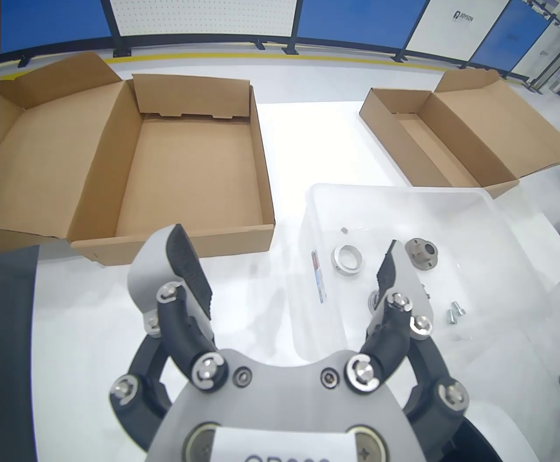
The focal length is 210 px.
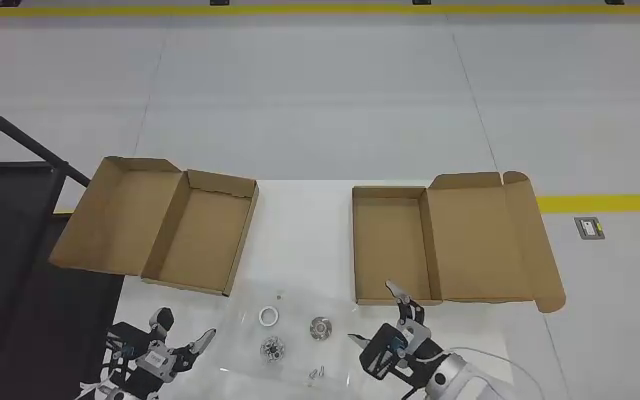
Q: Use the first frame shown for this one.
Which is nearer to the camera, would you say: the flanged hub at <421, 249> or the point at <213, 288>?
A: the point at <213, 288>
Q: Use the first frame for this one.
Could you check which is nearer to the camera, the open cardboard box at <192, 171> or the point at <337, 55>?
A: the open cardboard box at <192, 171>
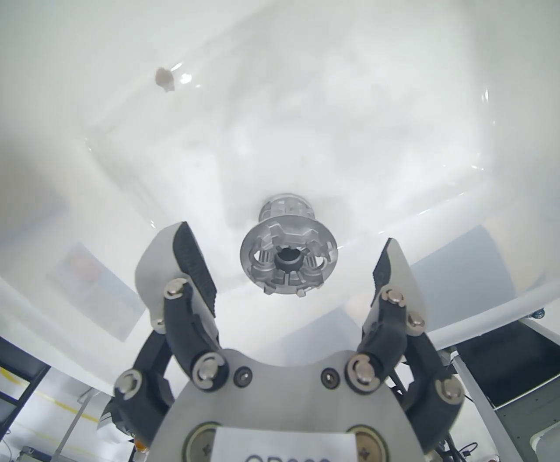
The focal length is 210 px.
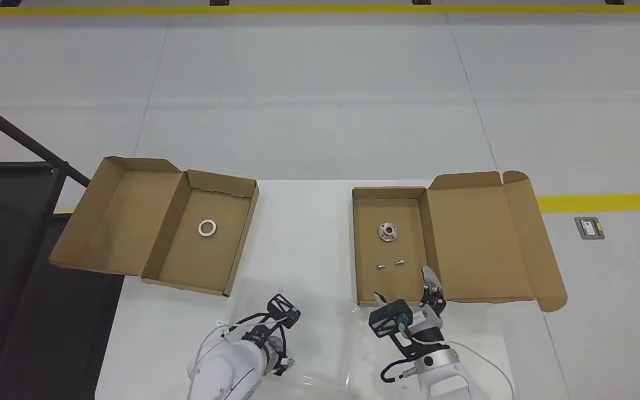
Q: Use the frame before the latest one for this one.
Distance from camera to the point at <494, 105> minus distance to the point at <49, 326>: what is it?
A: -11.0cm
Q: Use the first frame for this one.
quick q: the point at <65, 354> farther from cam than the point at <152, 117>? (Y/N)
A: N
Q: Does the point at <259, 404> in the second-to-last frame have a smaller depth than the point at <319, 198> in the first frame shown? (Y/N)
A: Y
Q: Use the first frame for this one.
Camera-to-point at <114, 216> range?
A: 28.6cm
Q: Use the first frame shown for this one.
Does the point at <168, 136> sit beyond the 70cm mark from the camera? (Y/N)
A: N
